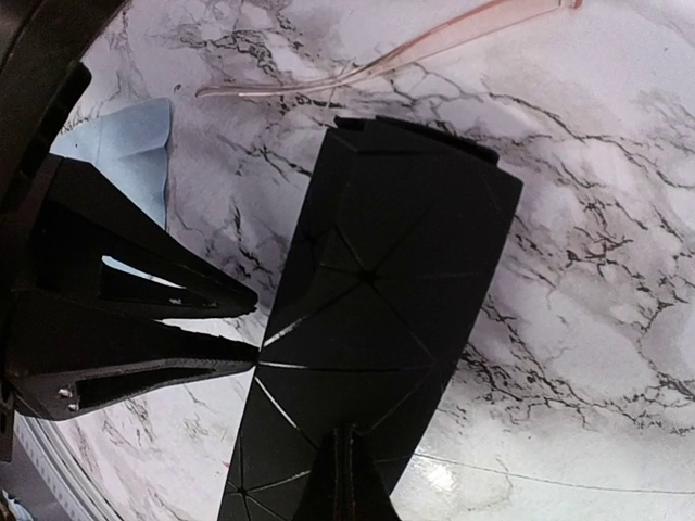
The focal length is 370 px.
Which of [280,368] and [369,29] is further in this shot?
[369,29]

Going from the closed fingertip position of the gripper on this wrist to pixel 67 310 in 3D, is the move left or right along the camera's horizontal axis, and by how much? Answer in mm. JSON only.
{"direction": "left", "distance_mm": 64}

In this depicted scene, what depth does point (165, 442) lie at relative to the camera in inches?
6.96

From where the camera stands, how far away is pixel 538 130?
111mm

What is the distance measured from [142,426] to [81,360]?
14.6cm

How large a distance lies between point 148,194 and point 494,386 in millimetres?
175

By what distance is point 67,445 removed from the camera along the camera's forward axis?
22.3cm

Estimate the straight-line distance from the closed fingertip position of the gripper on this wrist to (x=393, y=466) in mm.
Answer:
20

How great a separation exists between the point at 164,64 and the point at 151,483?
246mm

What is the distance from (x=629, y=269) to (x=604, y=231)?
0.054 ft

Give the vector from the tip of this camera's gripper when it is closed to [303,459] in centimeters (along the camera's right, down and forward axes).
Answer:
(-1.1, 0.7, 0.4)

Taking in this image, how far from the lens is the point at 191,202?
160 mm

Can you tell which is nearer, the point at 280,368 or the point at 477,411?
the point at 280,368

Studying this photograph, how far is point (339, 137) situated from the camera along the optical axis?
0.336 ft

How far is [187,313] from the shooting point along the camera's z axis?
131 mm

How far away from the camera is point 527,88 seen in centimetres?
11.1

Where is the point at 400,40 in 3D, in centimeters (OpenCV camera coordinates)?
(2.3, -8.2, 12.5)

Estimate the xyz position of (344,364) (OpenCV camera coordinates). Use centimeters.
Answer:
(0.2, 2.8, 9.6)

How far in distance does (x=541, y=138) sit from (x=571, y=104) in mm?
18

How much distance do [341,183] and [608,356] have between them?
109 mm

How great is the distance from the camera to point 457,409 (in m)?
0.12

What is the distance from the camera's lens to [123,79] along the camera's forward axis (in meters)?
0.18

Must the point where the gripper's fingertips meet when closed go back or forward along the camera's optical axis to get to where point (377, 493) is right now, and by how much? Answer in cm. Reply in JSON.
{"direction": "back", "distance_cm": 2.9}

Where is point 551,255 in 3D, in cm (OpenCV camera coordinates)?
(7.1, -0.1, 11.2)
